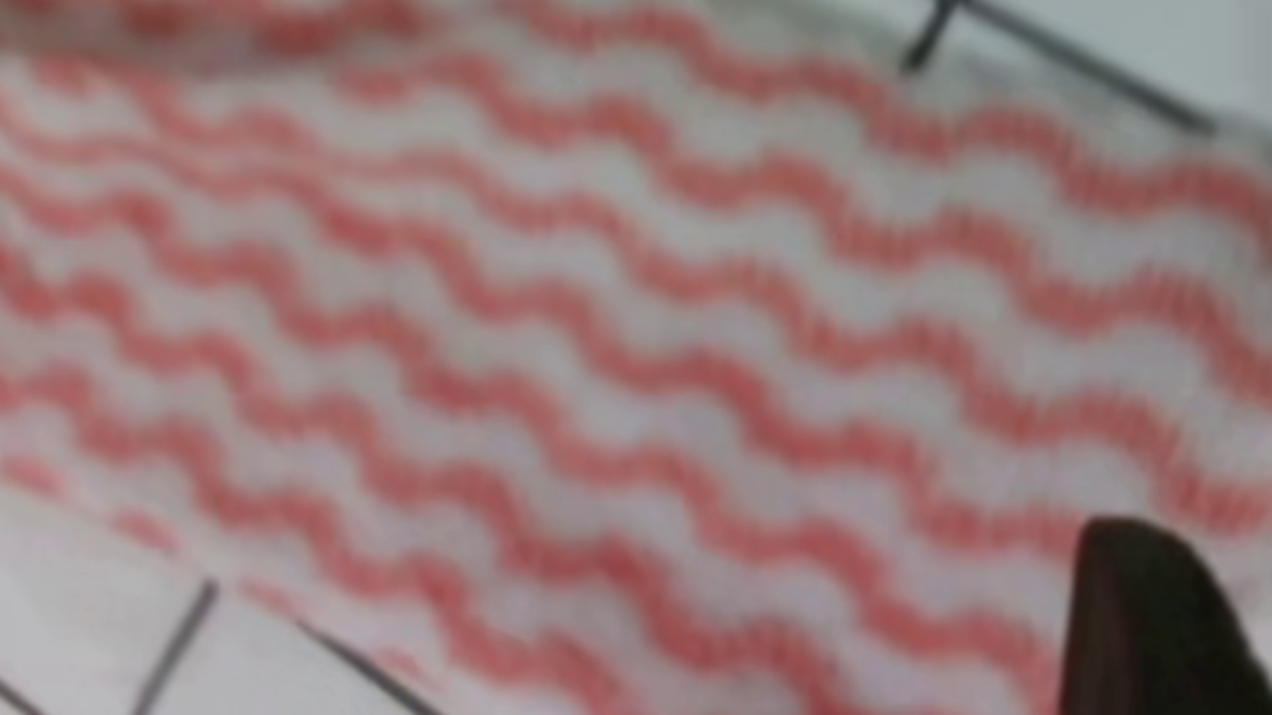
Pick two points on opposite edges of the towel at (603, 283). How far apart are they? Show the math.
Physical size: about 9.4 cm
Edges: (499, 680), (676, 7)
Apparent size = sqrt((676 - 499)^2 + (680 - 7)^2) = 696 px
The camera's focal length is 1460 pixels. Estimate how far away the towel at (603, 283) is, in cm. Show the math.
Depth = focal length * physical size / apparent size = 1460 * 9.4 / 696 = 19.7 cm
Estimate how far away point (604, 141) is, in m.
0.194
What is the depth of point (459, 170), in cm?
20.0
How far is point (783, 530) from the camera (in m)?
0.190
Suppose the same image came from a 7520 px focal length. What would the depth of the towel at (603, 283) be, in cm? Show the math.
Depth = focal length * physical size / apparent size = 7520 * 9.4 / 696 = 101.6 cm
